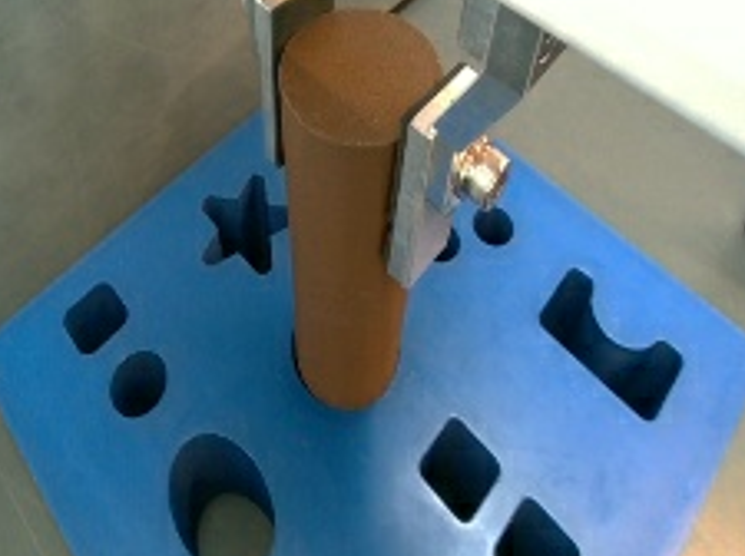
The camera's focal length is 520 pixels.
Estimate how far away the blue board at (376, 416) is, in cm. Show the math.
Actual size: about 27.8 cm
Opposite edges: (4, 416), (740, 416)
Size in the image = 740 - 4 = 736 px
Distance from the camera = focal length * actual size / size in the image = 520 * 27.8 / 736 = 19.6 cm
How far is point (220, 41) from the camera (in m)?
0.317
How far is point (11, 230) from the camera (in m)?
0.260
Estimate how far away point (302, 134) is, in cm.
12.5
